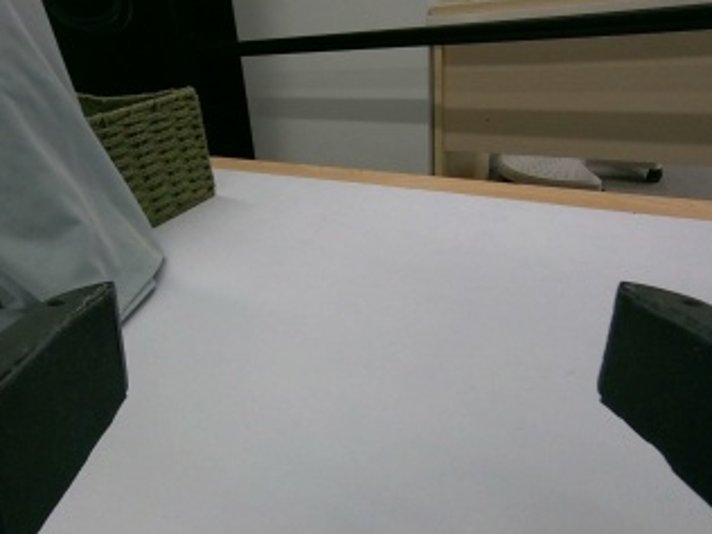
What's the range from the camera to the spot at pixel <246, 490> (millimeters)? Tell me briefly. The spot at pixel <246, 490> sits about 213 millimetres away.
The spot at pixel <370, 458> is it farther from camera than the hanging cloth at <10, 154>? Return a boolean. False
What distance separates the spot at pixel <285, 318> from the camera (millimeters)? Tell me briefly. 326 millimetres from the camera.
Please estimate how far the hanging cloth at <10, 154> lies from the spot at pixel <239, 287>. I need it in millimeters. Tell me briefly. My estimate is 177 millimetres.
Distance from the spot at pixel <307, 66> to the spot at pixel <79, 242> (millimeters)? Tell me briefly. roughly 1500 millimetres
